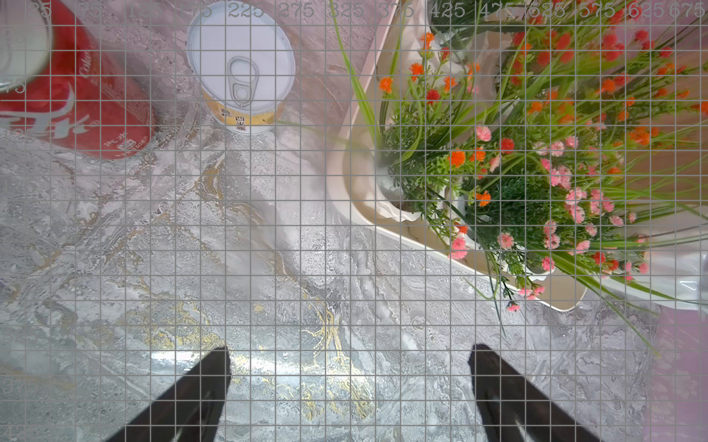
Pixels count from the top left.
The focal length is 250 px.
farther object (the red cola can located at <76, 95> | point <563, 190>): Point <563, 190>
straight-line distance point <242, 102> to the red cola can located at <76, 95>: 87 mm
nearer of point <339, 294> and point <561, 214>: Point <561, 214>
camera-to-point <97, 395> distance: 204 mm
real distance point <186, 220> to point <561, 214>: 302 mm
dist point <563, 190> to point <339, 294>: 216 mm
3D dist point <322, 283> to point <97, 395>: 202 mm
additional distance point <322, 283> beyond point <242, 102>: 86 mm
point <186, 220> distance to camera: 225 mm
